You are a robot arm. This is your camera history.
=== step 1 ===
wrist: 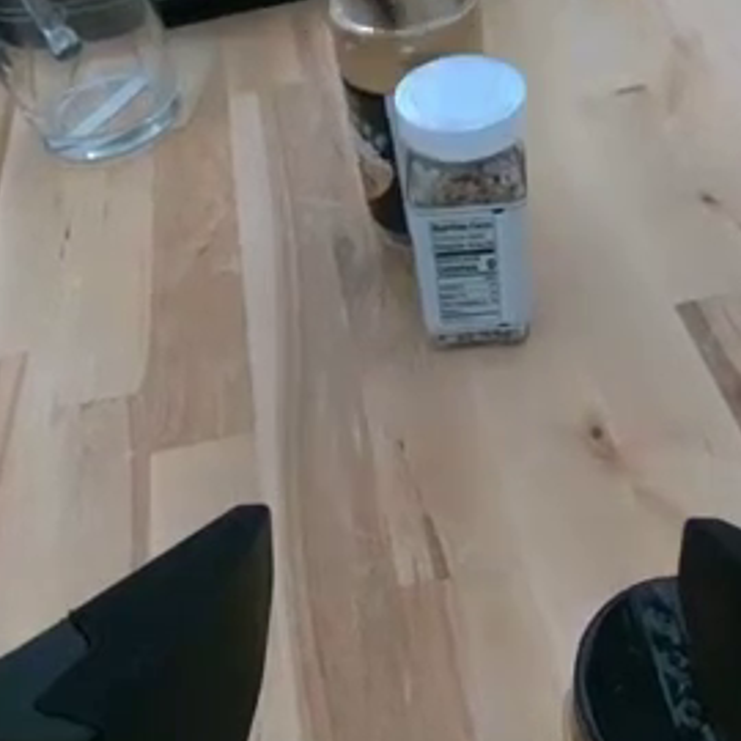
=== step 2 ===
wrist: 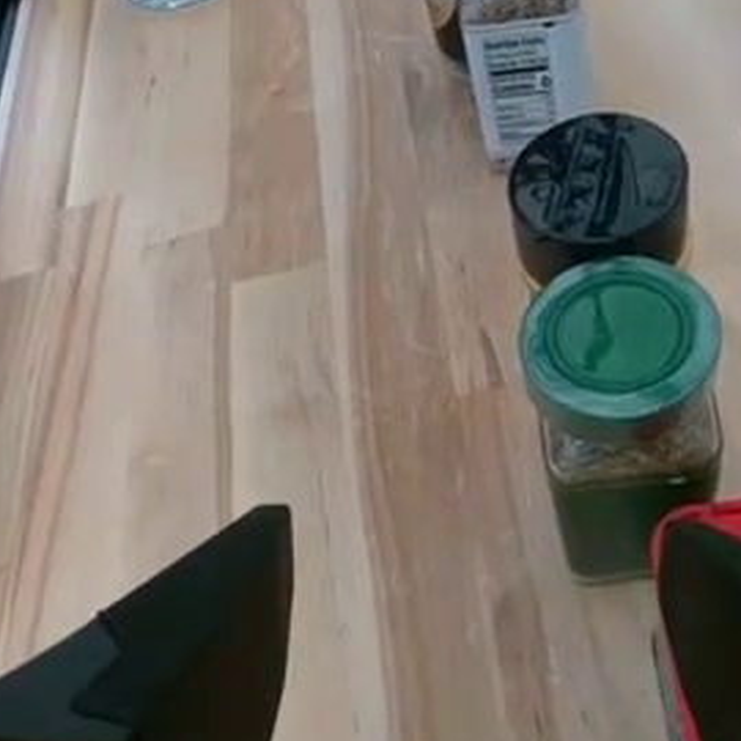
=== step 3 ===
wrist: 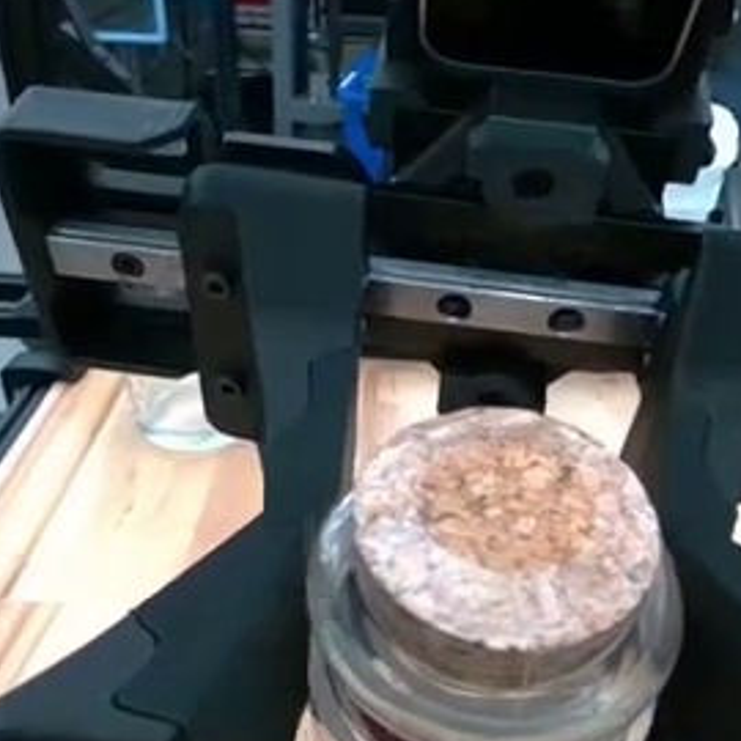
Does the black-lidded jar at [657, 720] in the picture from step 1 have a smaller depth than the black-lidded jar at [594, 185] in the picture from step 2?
yes
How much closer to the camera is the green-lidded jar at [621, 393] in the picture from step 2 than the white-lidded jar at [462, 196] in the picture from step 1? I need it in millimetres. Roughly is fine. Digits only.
114
